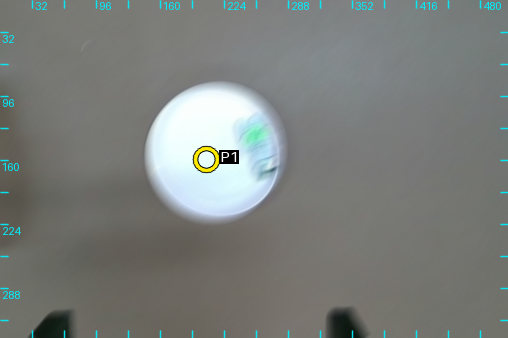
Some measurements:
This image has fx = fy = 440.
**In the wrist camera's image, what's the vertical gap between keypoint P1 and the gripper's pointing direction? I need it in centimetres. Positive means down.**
-1.0

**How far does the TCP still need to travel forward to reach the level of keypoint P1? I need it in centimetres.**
44.9

